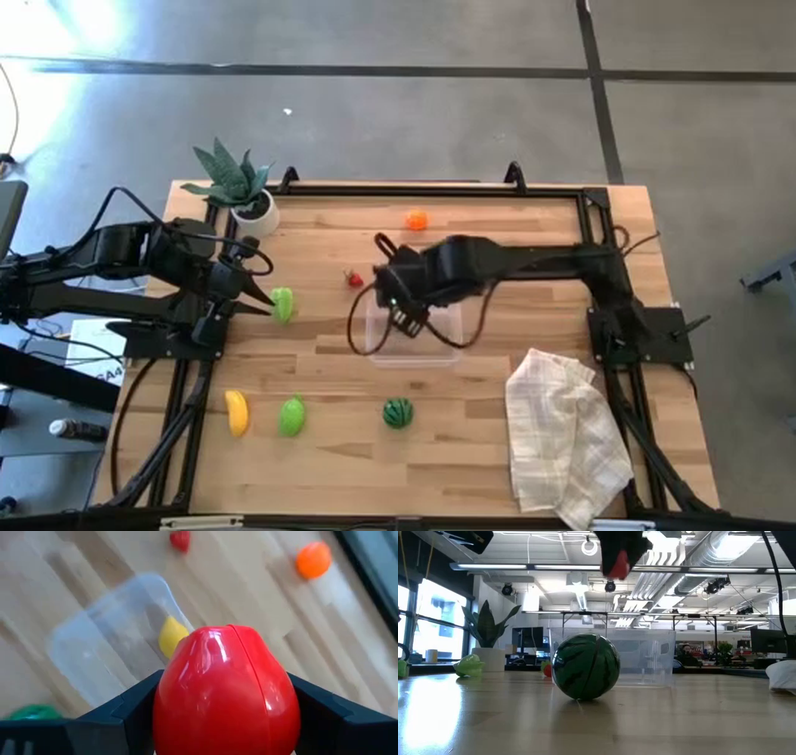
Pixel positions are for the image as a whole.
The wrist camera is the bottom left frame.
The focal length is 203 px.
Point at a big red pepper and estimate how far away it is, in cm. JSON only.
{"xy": [227, 694], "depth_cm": 6.6}
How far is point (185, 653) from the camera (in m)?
0.080
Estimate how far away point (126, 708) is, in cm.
6.5
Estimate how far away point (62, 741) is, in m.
0.037
